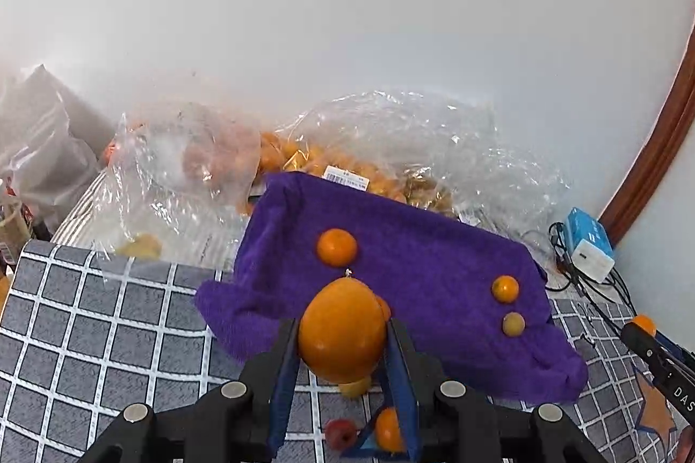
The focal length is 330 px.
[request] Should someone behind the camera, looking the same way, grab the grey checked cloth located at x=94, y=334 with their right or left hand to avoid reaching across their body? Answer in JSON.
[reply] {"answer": "left"}
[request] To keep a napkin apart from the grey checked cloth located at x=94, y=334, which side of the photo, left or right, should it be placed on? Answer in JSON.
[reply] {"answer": "right"}
